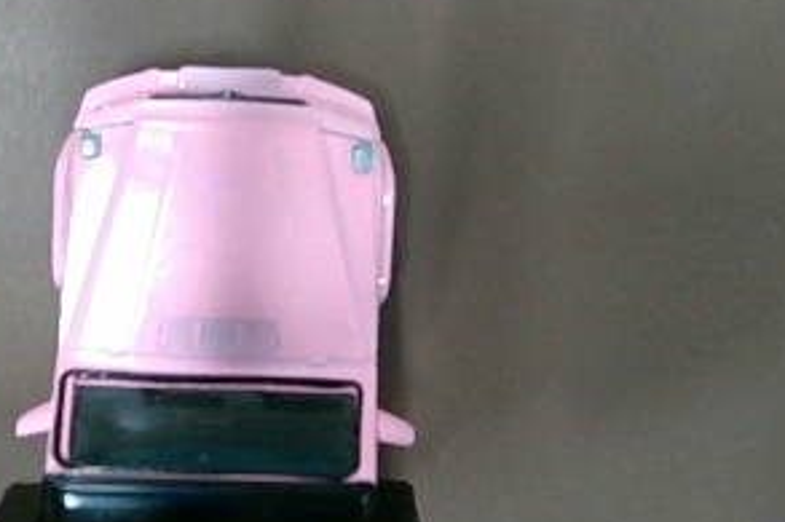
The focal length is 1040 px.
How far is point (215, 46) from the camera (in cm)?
17.3
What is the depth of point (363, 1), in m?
0.173
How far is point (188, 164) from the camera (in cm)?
14.4
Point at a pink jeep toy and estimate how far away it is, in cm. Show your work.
Position in the image: (223, 196)
Endpoints: (213, 475), (221, 71)
Apparent size = sqrt((221 - 213)**2 + (475 - 71)**2) = 404 px
True size ~ 5.7 cm
Distance = focal length * true size / apparent size = 1040 * 5.7 / 404 = 14.7 cm
